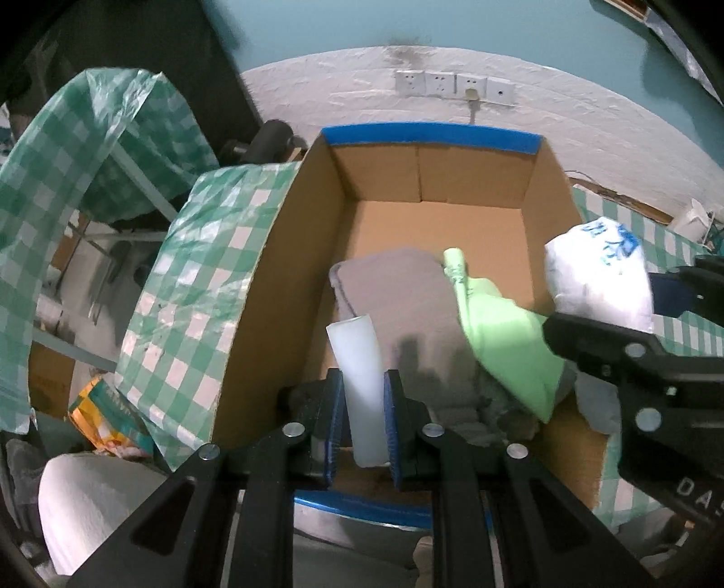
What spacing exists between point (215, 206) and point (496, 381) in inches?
16.89

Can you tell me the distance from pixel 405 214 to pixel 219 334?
10.34 inches

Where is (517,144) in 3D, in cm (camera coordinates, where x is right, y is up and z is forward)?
(14.9, 15.2, 20.0)

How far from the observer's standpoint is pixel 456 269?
0.230m

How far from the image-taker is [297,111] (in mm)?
755

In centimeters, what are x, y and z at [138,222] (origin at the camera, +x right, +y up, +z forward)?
(-66.8, 24.9, 61.3)

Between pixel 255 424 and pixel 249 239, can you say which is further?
pixel 249 239

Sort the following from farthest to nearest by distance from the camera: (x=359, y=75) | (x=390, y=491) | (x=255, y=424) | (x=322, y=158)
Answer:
1. (x=359, y=75)
2. (x=322, y=158)
3. (x=255, y=424)
4. (x=390, y=491)

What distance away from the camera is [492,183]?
25.7 cm

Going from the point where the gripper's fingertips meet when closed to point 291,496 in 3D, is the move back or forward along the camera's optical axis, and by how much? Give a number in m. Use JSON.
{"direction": "back", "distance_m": 0.075}

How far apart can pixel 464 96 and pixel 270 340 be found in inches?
31.77

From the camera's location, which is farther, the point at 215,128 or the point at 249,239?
the point at 215,128

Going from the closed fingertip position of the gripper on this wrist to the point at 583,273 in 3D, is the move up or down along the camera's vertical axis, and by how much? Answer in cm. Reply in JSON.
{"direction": "up", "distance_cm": 4.7}

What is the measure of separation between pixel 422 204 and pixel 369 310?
0.532ft

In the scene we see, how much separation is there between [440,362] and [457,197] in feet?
0.680

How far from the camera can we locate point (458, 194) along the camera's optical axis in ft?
0.940

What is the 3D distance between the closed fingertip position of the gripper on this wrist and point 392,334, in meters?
0.080

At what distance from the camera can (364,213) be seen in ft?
1.050

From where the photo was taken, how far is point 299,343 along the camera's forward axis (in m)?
0.243

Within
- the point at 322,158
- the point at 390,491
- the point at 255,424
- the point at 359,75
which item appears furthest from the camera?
the point at 359,75

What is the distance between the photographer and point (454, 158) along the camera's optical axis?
0.242 m

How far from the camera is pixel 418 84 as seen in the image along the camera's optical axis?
1.922 ft

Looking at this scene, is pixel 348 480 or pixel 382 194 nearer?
pixel 348 480

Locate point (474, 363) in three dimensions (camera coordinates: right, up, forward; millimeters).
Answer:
(79, -41, 177)

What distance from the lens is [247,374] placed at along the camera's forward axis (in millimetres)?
169

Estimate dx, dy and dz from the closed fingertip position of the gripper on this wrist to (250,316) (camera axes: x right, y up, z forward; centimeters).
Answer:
(-7.2, 2.7, 4.1)

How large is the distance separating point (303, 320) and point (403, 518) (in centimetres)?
18.5
